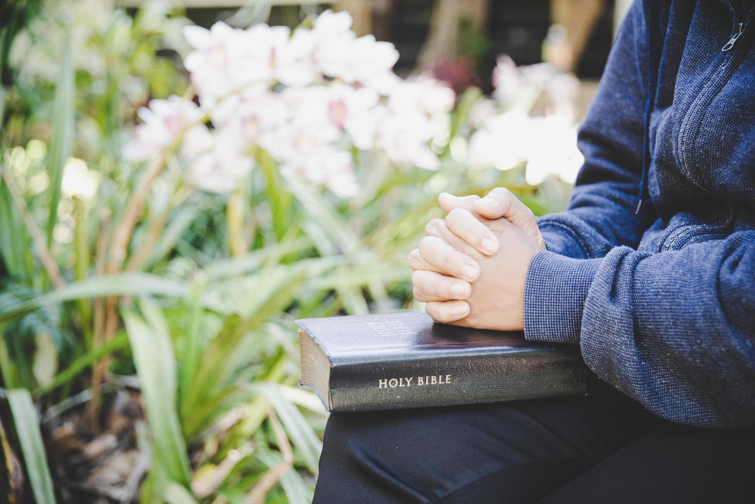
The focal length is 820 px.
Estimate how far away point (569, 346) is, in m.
0.628
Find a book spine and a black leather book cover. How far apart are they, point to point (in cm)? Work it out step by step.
Book spine: at (456, 381), depth ~ 58.9 cm
Black leather book cover: at (428, 363), depth ~ 58.2 cm
Difference across the image ~ 2.4 cm
Depth difference = 58.9 - 58.2 = 0.7 cm
Distance = sqrt(difference across the image**2 + depth difference**2) = sqrt(2.4**2 + 0.7**2) = 2.5 cm
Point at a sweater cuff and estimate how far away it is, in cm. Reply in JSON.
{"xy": [557, 296], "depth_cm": 61.8}
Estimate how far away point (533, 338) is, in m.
0.619
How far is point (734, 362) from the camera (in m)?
0.551
